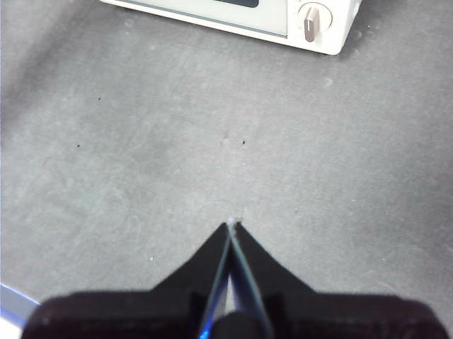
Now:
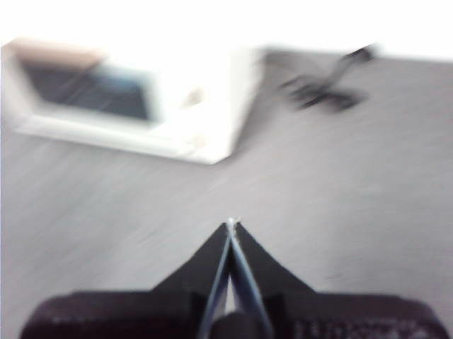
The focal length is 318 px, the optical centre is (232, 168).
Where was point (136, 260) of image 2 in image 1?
[236, 164]
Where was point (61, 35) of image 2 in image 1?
out of view
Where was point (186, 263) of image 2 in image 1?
on the gripper
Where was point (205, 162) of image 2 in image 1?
[318, 51]
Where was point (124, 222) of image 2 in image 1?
[223, 120]
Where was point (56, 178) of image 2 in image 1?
[148, 62]
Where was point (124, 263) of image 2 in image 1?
[223, 166]
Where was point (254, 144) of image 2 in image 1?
[387, 28]
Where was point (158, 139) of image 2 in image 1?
[263, 18]
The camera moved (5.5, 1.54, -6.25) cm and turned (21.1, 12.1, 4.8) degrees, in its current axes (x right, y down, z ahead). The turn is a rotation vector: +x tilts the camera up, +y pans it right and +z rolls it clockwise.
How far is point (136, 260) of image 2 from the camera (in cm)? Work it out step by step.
Same point in image 1: (236, 164)
Lens distortion: small
Without the rotation = (236, 164) rotated by (-21.1, -12.1, -4.8) degrees = (170, 290)
Shift in x = 170 - 136 = 34 px
Pixels from centre = 170 - 232 = -62 px
Depth = (focal length * move right - pixels from centre * move ahead) / shift = (318 * 5.5 - (-62) * (-6.25)) / 34 = (1749 - 387.5) / 34 = 1361.5 / 34 = 40.0 cm
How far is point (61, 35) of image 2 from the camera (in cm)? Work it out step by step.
Same point in image 1: out of view, so can't triangulate
Depth by eye: about 37.8 cm
